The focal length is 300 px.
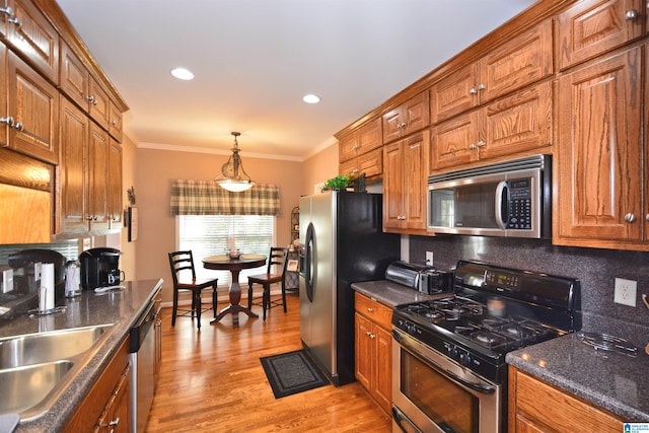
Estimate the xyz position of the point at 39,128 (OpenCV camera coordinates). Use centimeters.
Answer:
(-137, -42, 143)

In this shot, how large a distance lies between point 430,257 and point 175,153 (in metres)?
4.25

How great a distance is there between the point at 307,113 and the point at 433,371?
8.64ft

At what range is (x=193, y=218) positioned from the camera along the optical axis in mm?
5000

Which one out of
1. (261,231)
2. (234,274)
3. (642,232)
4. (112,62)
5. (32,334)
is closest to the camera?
(642,232)

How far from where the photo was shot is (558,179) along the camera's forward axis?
142 cm

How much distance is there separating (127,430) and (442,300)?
6.81 feet

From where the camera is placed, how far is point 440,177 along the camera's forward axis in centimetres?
209

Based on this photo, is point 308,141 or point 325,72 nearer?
point 325,72

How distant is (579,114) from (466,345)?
3.87ft

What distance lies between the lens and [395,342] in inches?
77.6

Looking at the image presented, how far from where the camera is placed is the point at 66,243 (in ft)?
7.77

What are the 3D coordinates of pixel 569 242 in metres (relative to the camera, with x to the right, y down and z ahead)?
(1.15, 0.12, 1.39)

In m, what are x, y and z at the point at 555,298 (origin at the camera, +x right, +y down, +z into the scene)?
(1.24, 0.44, 1.61)

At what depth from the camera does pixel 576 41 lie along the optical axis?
136 centimetres

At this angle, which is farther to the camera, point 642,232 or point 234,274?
point 234,274

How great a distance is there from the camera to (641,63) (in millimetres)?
1157

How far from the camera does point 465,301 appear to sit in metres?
2.10

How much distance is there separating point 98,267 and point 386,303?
7.52 feet

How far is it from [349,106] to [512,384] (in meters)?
2.58

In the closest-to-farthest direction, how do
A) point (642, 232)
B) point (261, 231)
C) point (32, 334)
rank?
point (642, 232) < point (32, 334) < point (261, 231)

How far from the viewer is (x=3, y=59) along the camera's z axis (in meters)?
1.17

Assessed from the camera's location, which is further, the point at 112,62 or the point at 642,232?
the point at 112,62
